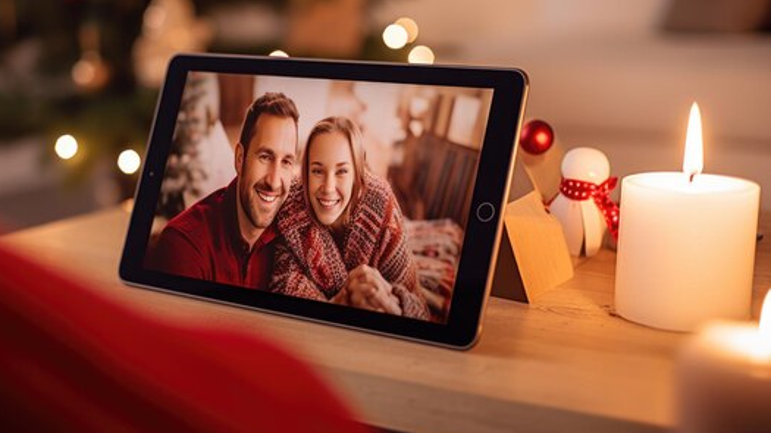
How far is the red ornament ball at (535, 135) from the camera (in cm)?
78.9
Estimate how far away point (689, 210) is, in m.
0.58
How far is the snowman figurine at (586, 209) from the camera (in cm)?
74.8
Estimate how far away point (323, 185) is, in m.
0.63
